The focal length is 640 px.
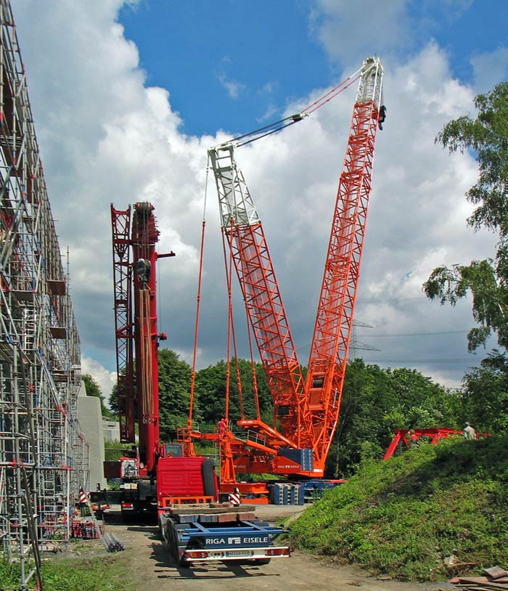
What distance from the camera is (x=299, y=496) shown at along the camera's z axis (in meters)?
32.2

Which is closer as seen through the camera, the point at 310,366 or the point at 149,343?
the point at 149,343

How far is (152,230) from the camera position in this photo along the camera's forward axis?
2606 cm

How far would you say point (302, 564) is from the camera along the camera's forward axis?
44.3ft

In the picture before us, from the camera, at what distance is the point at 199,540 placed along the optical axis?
40.5 feet

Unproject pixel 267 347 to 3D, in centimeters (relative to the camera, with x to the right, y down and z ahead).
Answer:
(85, 328, 4050)

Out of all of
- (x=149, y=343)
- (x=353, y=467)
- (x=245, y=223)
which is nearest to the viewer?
(x=149, y=343)

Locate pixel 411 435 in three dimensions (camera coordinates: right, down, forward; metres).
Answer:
(5.95, 5.29, 24.31)

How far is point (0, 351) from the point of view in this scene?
12.6 m

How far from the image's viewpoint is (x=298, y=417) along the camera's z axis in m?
39.3

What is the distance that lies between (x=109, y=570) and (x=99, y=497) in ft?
54.6

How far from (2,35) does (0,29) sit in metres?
0.19

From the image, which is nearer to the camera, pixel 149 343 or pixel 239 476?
pixel 149 343

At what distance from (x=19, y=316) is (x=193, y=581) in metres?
10.1

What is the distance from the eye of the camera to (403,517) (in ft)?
44.8

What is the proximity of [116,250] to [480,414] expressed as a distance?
1633 centimetres

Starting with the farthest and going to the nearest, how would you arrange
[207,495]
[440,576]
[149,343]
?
[149,343] > [207,495] > [440,576]

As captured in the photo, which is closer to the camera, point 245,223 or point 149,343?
point 149,343

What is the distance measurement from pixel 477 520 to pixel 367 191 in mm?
31951

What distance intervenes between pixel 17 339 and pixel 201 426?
2691 inches

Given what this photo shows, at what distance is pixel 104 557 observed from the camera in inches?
577

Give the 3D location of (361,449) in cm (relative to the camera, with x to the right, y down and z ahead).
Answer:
(822, 1178, 4925)

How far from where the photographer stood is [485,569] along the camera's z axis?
10.7 meters
